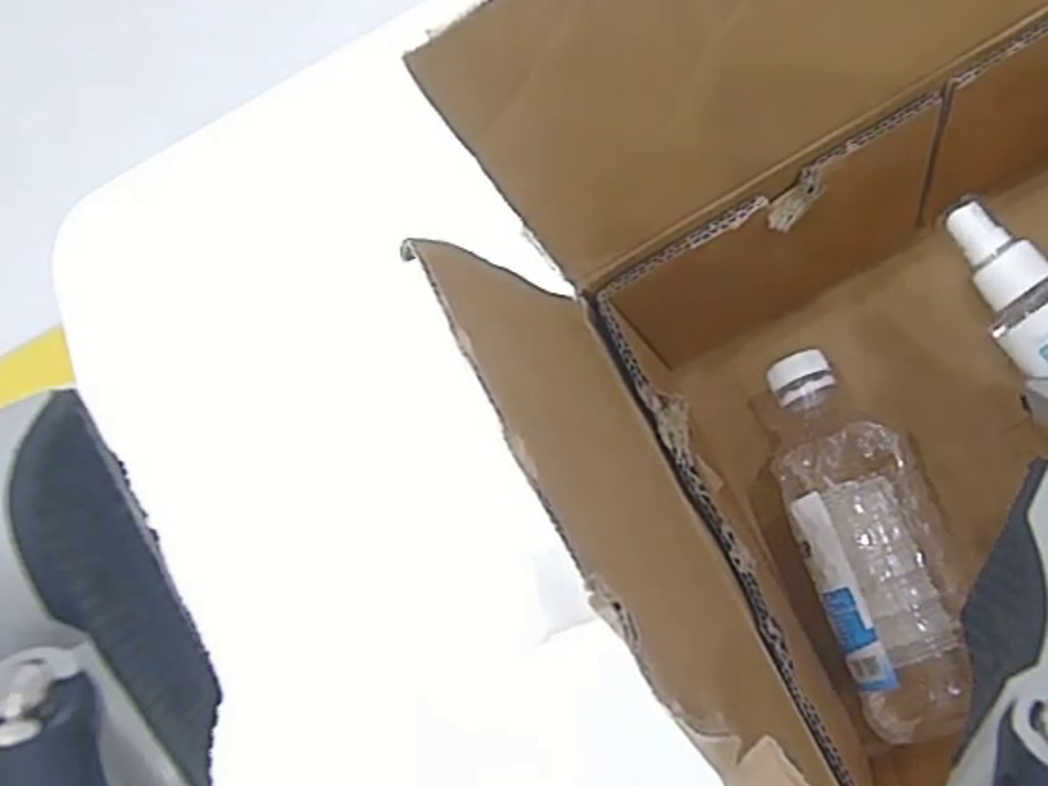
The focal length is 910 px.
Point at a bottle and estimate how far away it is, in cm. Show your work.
Location: (854, 488)
Edge pixels: (803, 350), (943, 735)
Span in pixels = √((943 - 803)² + (735 - 350)²) = 410 px
Physical span ≈ 18.6 cm
Depth = focal length × physical span / span in pixels = 910 × 18.6 / 410 = 41.3 cm
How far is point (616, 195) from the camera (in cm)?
31.9
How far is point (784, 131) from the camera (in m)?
0.323
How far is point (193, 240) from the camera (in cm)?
59.5
